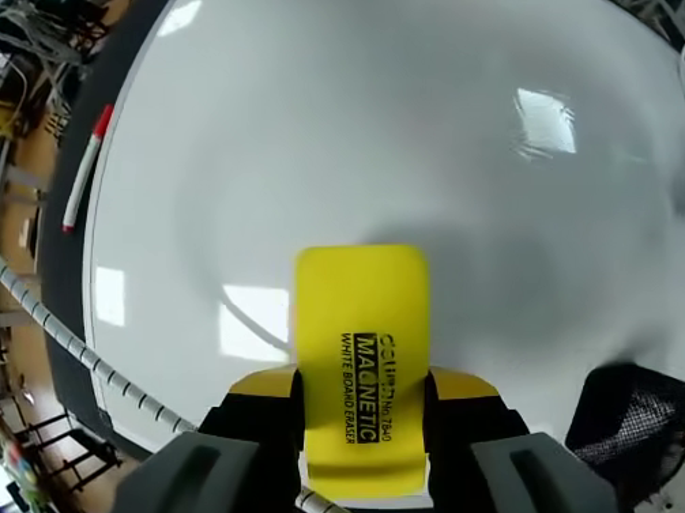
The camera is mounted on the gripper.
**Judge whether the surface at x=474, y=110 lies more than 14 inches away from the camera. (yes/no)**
No

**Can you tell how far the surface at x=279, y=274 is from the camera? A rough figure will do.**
7 inches

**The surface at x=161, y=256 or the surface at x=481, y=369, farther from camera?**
The surface at x=161, y=256

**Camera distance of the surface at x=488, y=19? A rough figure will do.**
6 inches

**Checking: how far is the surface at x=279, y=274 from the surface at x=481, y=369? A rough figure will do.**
5 inches

